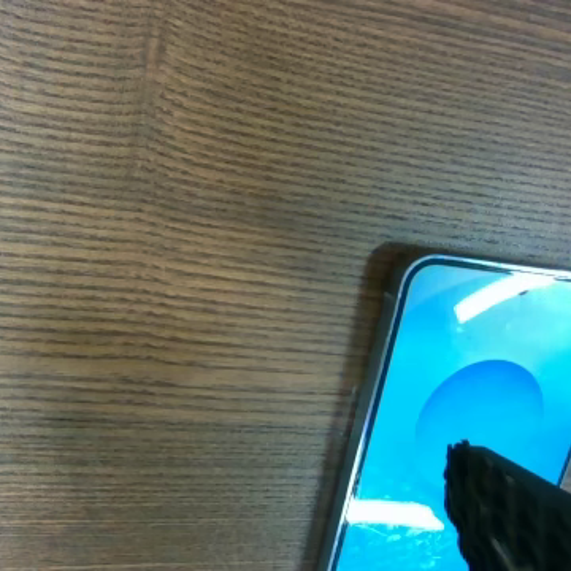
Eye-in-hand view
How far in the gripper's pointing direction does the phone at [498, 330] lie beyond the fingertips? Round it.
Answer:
5 centimetres
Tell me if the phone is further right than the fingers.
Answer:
yes
